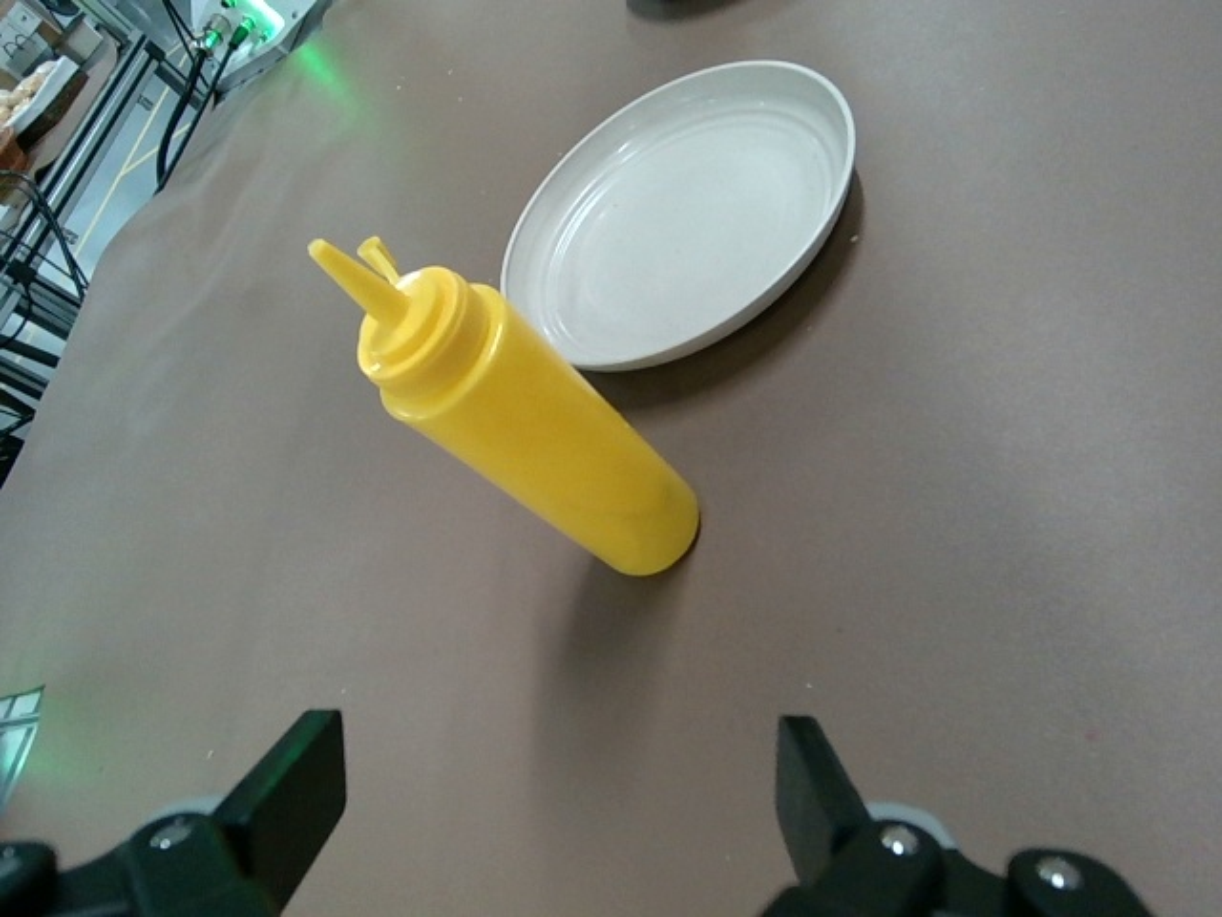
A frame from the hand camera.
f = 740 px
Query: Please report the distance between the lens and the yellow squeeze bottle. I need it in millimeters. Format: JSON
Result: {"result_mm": 204}
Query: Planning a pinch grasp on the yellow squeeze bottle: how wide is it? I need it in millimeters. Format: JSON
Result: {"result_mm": 44}
